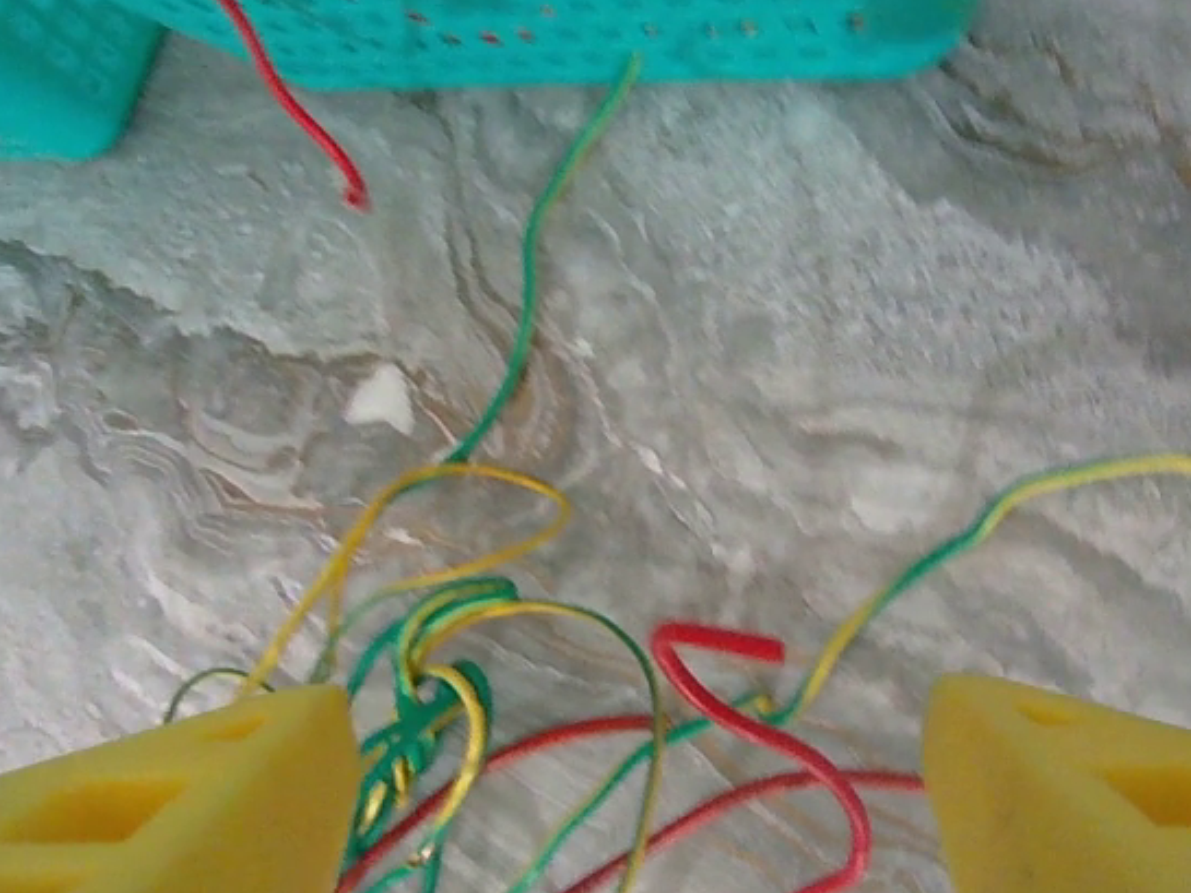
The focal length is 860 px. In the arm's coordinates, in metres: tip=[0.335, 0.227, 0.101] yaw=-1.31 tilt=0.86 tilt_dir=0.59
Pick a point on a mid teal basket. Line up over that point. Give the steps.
Mid teal basket: at (38, 64)
Going straight down, the gripper lands at: (789, 714)
Gap right in the image ≈ -0.198 m
Gap up in the image ≈ 0.184 m
Image right, in the arm's axes = (cos(yaw), sin(yaw)) = (cos(-1.31), sin(-1.31)) = (0.258, -0.966)
Image up, in the arm's axes = (-sin(yaw), cos(yaw)) = (0.966, 0.258)
Move = gap right × image right + gap up × image up = -0.198 × (0.258, -0.966) + 0.184 × (0.966, 0.258) = (0.127, 0.239) m
Target = tip + move = (0.335, 0.227) + (0.127, 0.239) = (0.462, 0.466) m
Distance to move = √(0.127² + 0.239²) = 0.271 m
Lined up to begin with (within 0.02 m)? 0.271 ≥ 0.02, so no
